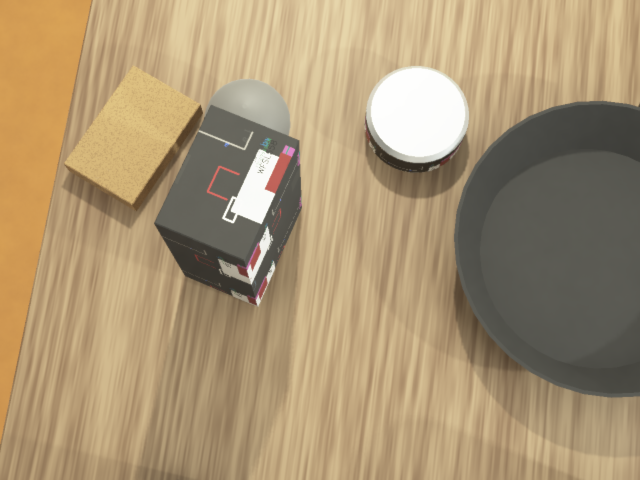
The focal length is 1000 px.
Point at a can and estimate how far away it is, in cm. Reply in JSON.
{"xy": [416, 119], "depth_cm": 82.3}
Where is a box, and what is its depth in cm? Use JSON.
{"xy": [233, 204], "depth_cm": 66.5}
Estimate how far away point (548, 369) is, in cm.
77.9
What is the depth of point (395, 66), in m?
0.87
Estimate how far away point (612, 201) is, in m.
0.84
